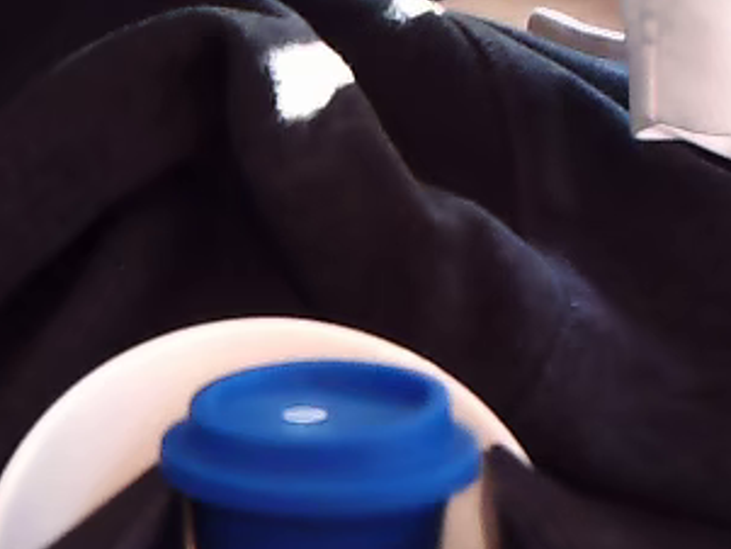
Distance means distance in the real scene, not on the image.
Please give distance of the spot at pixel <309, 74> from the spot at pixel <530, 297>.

7.5 cm.

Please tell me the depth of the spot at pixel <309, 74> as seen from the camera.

25.9 cm.

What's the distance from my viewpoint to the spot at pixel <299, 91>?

25.6 cm.

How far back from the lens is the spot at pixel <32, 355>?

23.9 cm.

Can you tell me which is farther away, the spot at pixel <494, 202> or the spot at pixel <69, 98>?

The spot at pixel <494, 202>.

